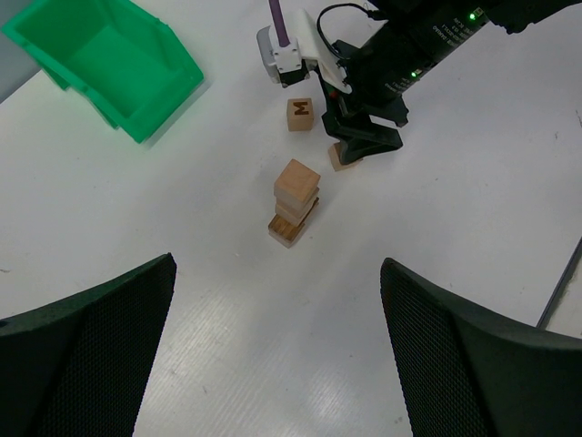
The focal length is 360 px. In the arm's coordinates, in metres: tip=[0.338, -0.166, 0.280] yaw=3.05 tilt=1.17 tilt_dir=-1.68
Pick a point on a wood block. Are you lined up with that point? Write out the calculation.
Wood block: at (300, 108)
Spot straight below the gripper: (273, 303)
Error right in the picture ≈ 0.027 m
Error up in the picture ≈ 0.233 m
Picture right, in the arm's axes = (cos(yaw), sin(yaw)) = (cos(3.05), sin(3.05)) = (-0.996, 0.091)
Picture up, in the arm's axes = (-sin(yaw), cos(yaw)) = (-0.091, -0.996)
Move = error right × picture right + error up × picture up = 0.027 × (-0.996, 0.091) + 0.233 × (-0.091, -0.996) = (-0.048, -0.230) m
Goal = tip + move = (0.338, -0.166) + (-0.048, -0.230) = (0.290, -0.396) m
Distance to move = √((-0.048)² + (-0.230)²) = 0.235 m
Lined up (within 0.02 m)? 0.235 ≥ 0.02, so no
